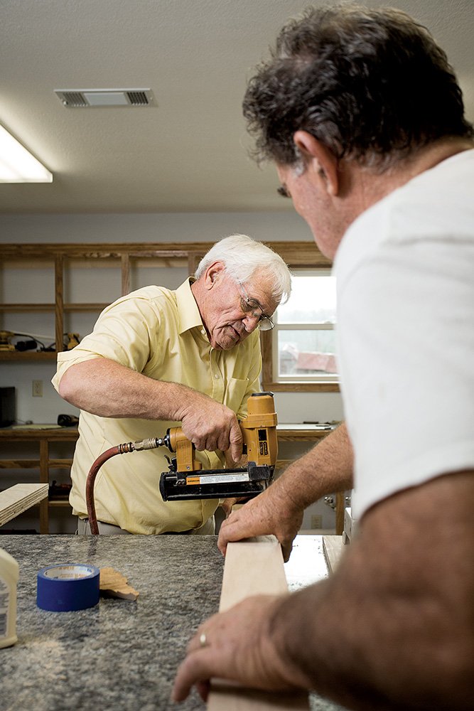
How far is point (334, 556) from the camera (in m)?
2.059
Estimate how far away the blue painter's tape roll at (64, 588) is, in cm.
121.8
